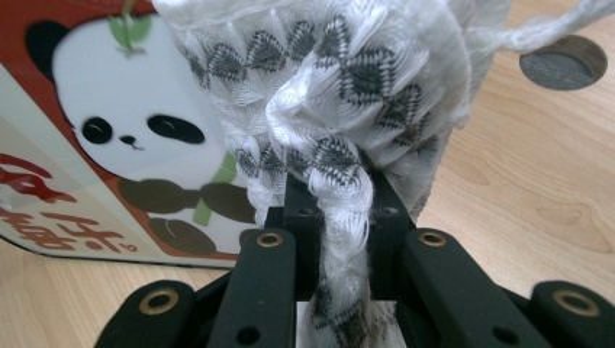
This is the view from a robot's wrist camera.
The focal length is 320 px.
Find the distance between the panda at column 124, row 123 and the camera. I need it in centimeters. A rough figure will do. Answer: about 12cm
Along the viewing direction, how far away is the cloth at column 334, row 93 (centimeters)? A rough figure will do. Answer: about 7cm
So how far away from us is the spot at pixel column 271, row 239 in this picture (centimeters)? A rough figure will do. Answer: about 7cm
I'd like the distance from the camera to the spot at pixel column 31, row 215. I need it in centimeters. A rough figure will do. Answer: about 20cm
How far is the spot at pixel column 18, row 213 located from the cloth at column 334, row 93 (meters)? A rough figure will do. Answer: about 0.24m
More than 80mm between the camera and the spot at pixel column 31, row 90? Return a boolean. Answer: true
